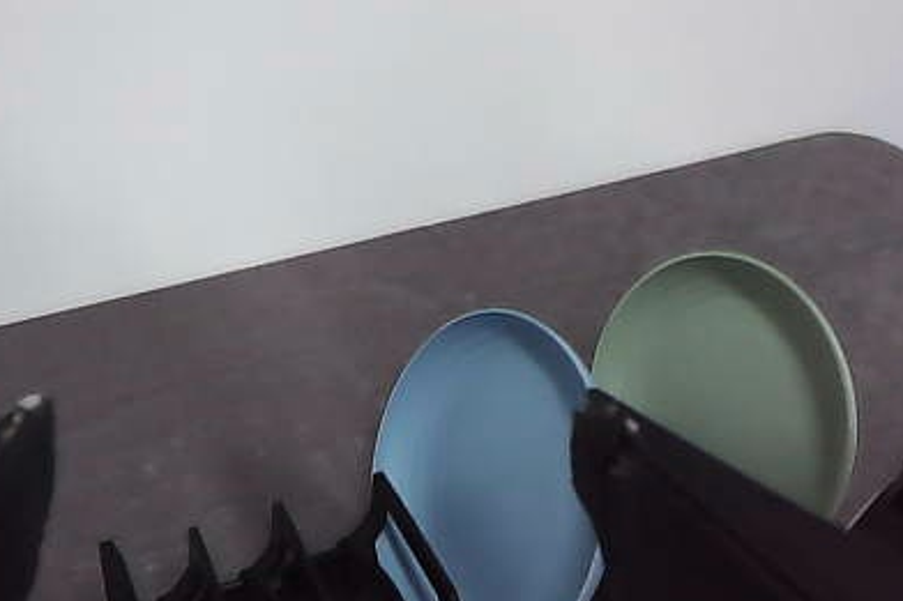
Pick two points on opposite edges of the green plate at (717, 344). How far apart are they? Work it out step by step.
Actual span ≈ 16.6 cm
Edge pixels: (627, 294), (855, 425)
Span in the image = √((855 - 627)² + (425 - 294)²) = 263 px
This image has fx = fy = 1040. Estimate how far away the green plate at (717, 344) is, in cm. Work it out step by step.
Depth = focal length · actual span / span in the image = 1040 · 16.6 / 263 = 65.6 cm
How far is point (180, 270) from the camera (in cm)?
96.8
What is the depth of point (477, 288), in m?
0.942
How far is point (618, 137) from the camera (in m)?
1.084
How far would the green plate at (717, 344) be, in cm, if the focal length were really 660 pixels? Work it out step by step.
Depth = focal length · actual span / span in the image = 660 · 16.6 / 263 = 41.7 cm
